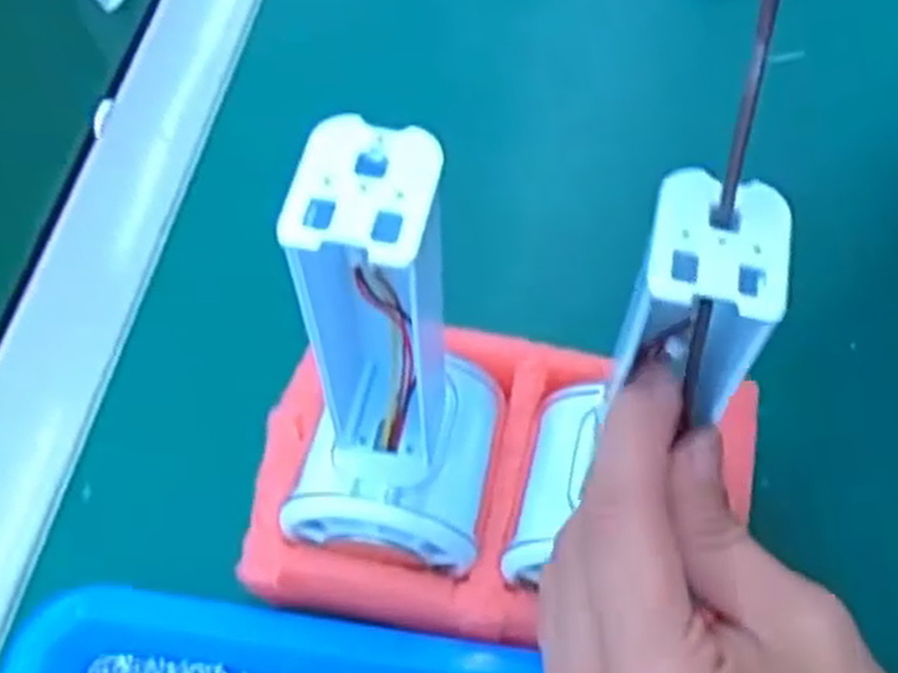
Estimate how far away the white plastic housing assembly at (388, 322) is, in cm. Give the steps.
Opposite edges: (382, 125), (391, 550)
Real size ~ 10.3 cm
Size in pixels = sqrt((391 - 382)**2 + (550 - 125)**2) = 425 px
Focal length ~ 970 px
Depth = focal length * real size / size in pixels = 970 * 10.3 / 425 = 23.5 cm
